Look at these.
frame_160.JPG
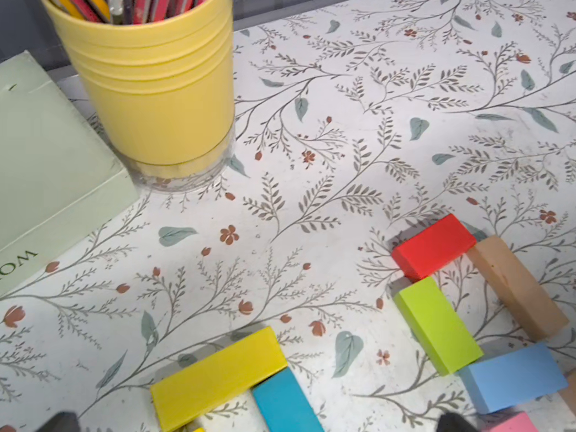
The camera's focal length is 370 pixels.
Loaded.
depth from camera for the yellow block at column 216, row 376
9.8 inches.

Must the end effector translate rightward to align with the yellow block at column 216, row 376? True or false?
False.

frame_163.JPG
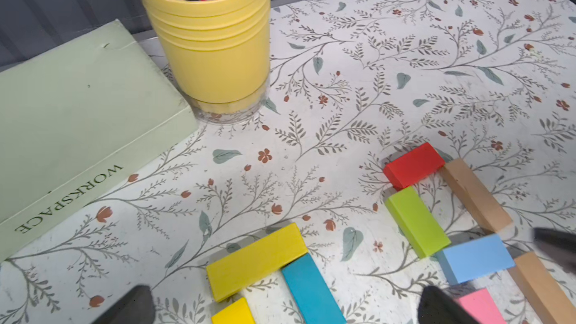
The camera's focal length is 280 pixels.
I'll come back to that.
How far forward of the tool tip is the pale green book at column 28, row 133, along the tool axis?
7.5 inches.

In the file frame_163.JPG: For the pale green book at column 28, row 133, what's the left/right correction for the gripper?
10.1 inches to the left.

